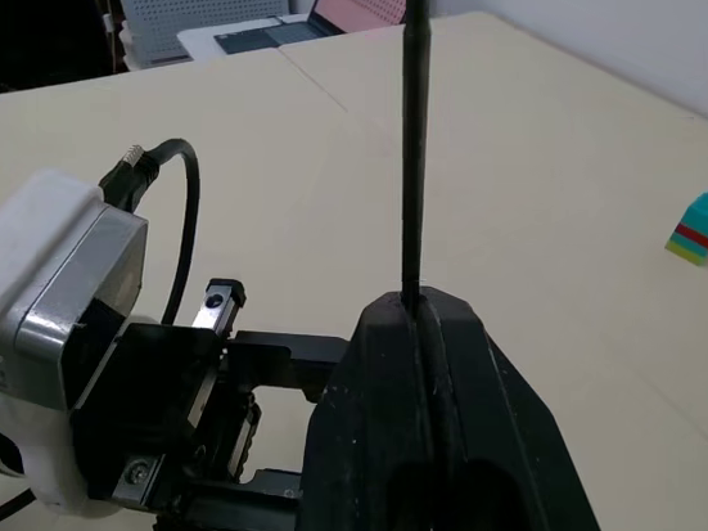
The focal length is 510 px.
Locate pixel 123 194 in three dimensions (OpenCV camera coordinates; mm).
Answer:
(-65, -20, 143)

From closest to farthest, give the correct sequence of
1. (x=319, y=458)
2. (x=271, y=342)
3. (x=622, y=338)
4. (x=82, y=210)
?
(x=319, y=458)
(x=82, y=210)
(x=271, y=342)
(x=622, y=338)

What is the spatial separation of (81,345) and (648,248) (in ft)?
1.440

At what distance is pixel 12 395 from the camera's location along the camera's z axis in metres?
0.115

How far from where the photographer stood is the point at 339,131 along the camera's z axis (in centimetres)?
56.6

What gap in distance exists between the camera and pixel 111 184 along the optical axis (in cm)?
14.0

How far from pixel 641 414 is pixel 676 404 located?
0.088ft

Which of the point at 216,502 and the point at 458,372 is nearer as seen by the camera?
the point at 458,372

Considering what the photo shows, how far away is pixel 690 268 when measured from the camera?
0.405 m

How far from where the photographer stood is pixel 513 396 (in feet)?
0.217

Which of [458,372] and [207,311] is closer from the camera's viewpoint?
[458,372]

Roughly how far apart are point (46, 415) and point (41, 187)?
5.6 centimetres

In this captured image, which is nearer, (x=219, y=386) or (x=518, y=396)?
(x=518, y=396)

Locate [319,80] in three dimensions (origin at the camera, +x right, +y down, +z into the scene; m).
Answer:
(-0.045, -0.247, 0.670)

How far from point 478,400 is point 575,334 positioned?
32.7 centimetres

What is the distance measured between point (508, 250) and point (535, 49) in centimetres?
47.9

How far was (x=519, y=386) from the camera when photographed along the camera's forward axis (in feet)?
0.223

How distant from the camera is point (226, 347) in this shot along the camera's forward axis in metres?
0.170

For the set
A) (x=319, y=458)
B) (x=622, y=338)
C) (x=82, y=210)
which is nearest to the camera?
(x=319, y=458)

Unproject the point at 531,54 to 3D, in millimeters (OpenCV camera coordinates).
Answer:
(265, -314, 739)

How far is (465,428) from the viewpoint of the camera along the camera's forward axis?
0.199ft

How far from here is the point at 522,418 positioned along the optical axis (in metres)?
0.064
